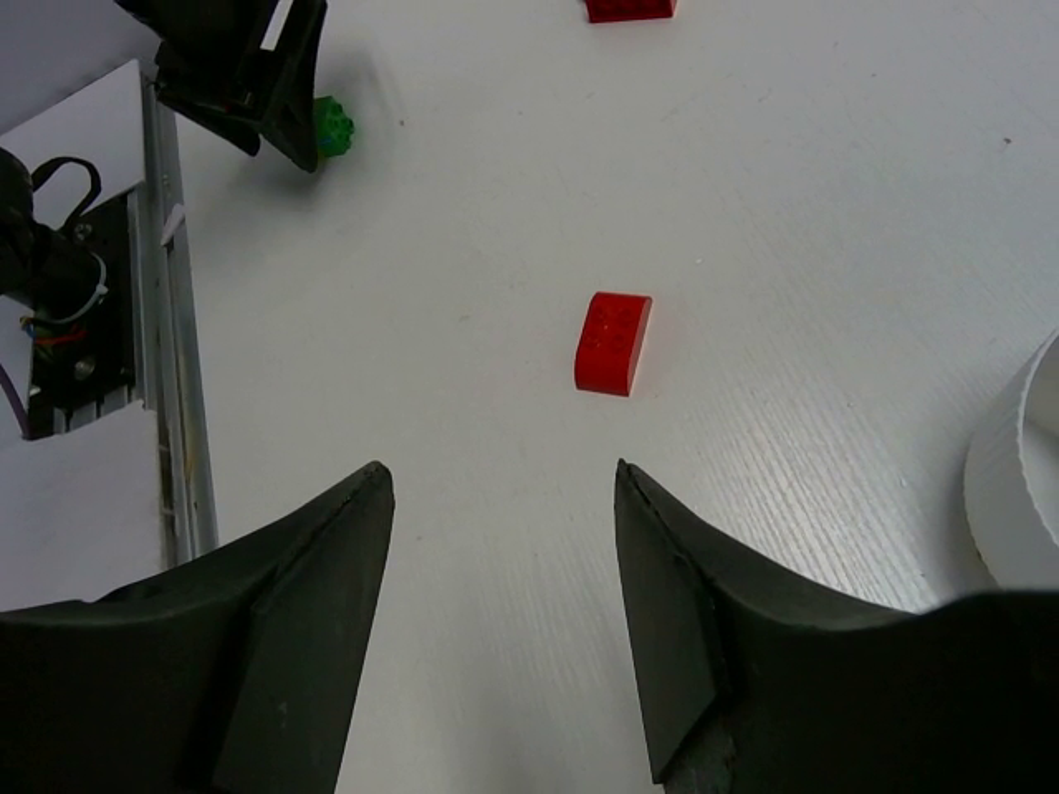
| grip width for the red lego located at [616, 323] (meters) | 0.034 |
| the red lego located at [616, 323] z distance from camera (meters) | 0.369 |
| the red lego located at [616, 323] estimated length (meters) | 0.057 |
